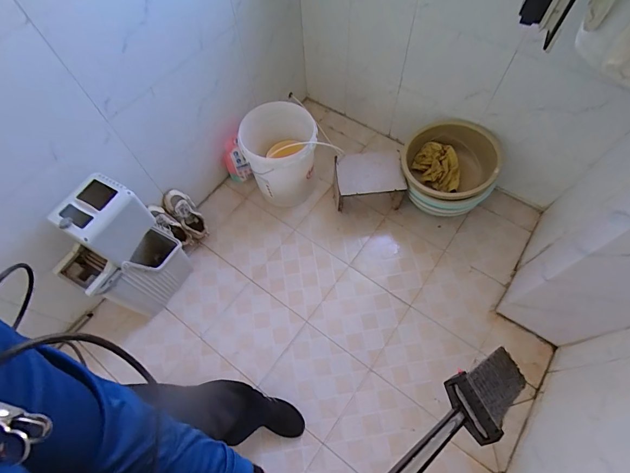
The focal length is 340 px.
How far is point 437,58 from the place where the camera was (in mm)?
1312

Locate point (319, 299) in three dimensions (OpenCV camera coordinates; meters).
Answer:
(0.019, 0.261, 1.416)

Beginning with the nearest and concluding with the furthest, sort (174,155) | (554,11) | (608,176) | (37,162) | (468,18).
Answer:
(554,11), (37,162), (468,18), (608,176), (174,155)

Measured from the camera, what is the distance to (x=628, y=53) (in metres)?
0.667

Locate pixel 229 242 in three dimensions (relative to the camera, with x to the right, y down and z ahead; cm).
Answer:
(-38.8, 2.8, 154.4)

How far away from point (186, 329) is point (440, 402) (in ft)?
3.311

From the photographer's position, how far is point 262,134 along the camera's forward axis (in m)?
1.508

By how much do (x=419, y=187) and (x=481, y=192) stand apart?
23.3cm

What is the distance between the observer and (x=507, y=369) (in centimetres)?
100.1

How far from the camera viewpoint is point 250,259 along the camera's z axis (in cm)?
153.2

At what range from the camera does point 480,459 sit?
45.78 inches

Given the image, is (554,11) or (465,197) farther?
(465,197)

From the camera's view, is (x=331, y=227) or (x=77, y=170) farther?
(x=331, y=227)

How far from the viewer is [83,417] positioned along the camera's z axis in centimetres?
26.8

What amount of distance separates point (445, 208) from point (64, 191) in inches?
54.08

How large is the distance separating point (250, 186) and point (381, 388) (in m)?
1.091

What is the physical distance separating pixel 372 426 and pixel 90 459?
113.9cm

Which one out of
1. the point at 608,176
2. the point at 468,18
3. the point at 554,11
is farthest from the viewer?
the point at 608,176

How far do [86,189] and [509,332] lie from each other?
1.571m

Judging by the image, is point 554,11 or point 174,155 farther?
point 174,155

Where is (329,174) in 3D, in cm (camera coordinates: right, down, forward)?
(7.6, -31.8, 173.8)

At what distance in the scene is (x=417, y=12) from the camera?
1193 mm

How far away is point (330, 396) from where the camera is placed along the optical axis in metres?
1.273
